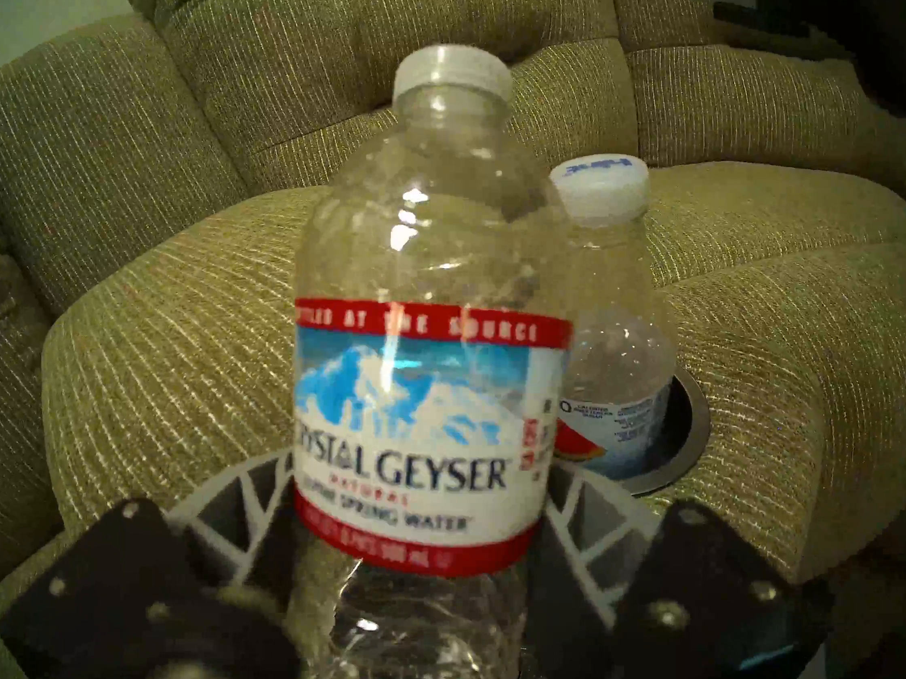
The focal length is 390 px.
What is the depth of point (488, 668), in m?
0.08
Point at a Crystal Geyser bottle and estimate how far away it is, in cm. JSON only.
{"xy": [433, 334], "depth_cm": 6.9}
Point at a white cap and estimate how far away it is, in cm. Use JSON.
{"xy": [605, 189], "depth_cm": 12.5}
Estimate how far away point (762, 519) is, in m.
0.14
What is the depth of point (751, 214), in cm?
38.8
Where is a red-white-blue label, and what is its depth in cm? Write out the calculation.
Location: (426, 406)
Opposite edges: (409, 571), (434, 304)
Apparent size = sqrt((434 - 409)^2 + (571 - 304)^2) = 268 px
True size: about 5.0 cm
Depth = focal length * true size / apparent size = 390 * 5.0 / 268 = 7.3 cm
